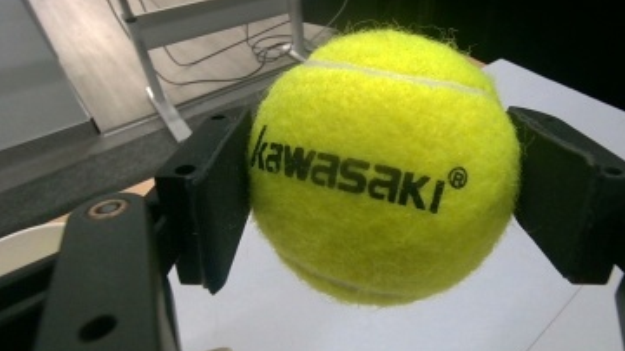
The real-world width of the tennis ball is close to seven centimetres.
